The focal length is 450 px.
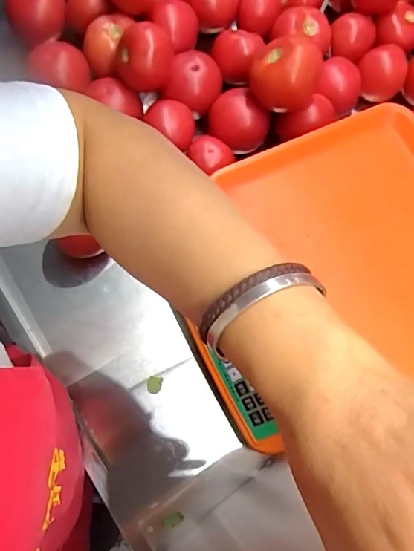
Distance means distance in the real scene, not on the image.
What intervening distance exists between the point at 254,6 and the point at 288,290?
19.41 inches

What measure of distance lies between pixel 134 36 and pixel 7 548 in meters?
0.473

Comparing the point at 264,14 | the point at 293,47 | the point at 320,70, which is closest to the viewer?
the point at 293,47

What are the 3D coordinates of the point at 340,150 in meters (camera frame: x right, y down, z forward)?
(0.123, -0.114, 0.449)

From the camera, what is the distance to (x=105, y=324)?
487 mm

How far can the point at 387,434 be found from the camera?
16.4cm

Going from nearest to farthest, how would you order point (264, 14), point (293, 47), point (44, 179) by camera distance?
point (44, 179)
point (293, 47)
point (264, 14)

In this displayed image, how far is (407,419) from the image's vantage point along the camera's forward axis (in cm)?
16.5

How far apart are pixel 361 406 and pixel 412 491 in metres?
0.033

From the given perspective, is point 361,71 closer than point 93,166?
No

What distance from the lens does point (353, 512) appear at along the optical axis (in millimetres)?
157

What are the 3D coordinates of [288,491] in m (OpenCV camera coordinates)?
(0.065, 0.176, 0.355)

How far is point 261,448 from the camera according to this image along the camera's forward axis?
433 millimetres

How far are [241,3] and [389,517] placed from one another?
0.582 meters

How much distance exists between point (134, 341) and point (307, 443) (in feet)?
1.086

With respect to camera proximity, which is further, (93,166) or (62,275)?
(62,275)

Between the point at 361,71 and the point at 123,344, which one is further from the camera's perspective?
the point at 361,71

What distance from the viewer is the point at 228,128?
0.527 meters

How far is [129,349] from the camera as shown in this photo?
48.2cm

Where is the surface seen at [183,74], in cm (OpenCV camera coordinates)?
(-2.9, -22.0, 52.2)

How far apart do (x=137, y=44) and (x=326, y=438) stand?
0.446 meters

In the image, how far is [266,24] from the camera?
0.578 metres

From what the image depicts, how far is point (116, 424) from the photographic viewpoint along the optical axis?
618 mm
